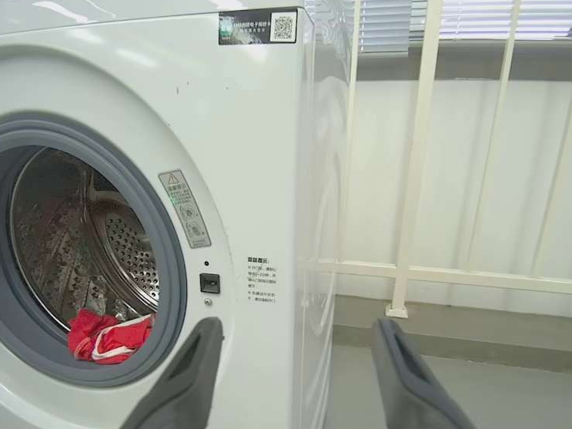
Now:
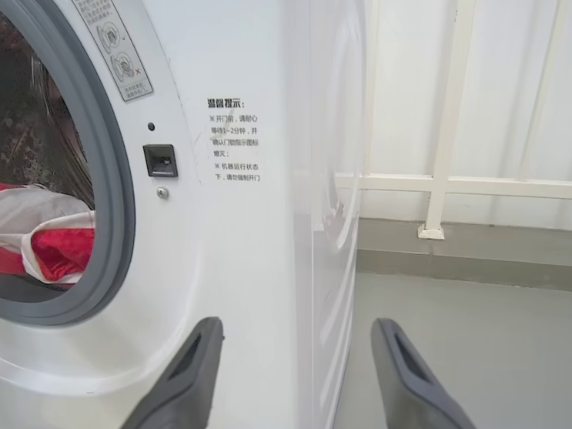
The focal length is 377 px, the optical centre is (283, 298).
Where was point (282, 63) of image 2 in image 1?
[293, 243]
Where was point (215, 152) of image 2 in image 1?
[249, 285]
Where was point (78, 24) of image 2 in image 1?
[168, 203]
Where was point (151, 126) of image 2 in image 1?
[206, 263]
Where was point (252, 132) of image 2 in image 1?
[273, 276]
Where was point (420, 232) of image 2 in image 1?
[387, 311]
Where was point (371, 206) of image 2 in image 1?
[345, 286]
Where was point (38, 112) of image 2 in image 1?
[79, 209]
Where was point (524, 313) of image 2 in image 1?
[476, 385]
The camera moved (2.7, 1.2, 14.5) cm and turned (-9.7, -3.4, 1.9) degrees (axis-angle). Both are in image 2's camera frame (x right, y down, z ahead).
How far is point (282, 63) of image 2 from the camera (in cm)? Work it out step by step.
Match in image 1: (293, 243)
Lens distortion: small
Corrected for the turn = (293, 243) rotated by (9.7, 3.4, -1.9) degrees = (313, 174)
Shift in y = 174 - 63 = 111 px
Pixels from centre = 174 - 298 = -124 px
Depth = (focal length * move down - pixels from centre * move ahead) / shift = (377 * 1.2 - (-124) * 14.5) / 111 = (452.4 - (-1798)) / 111 = 2250.4 / 111 = 20.3 cm
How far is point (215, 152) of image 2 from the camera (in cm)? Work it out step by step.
Match in image 1: (249, 285)
Lens distortion: small
Corrected for the turn = (249, 285) rotated by (9.7, 3.4, -1.9) degrees = (270, 221)
Shift in y = 221 - 152 = 69 px
Pixels from centre = 221 - 298 = -77 px
Depth = (focal length * move down - pixels from centre * move ahead) / shift = (377 * 1.2 - (-77) * 14.5) / 69 = (452.4 - (-1116.5)) / 69 = 1568.9 / 69 = 22.7 cm
